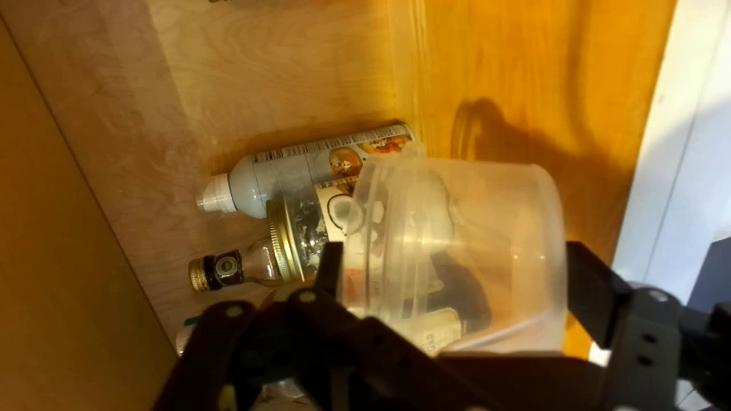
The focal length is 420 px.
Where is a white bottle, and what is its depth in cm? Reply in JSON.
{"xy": [275, 172], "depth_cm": 34.4}
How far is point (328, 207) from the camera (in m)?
0.301
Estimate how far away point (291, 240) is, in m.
0.299
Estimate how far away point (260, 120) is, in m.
0.379
